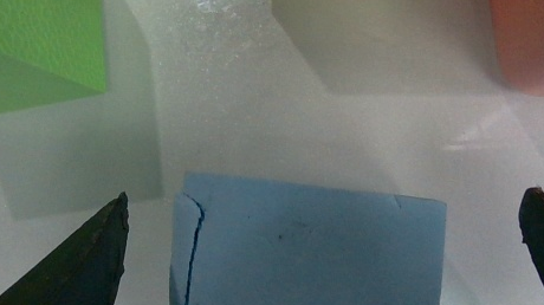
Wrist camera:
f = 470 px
[request] up or down in the picture so the gripper points at the blue block at pixel column 303, row 274
[reply] down
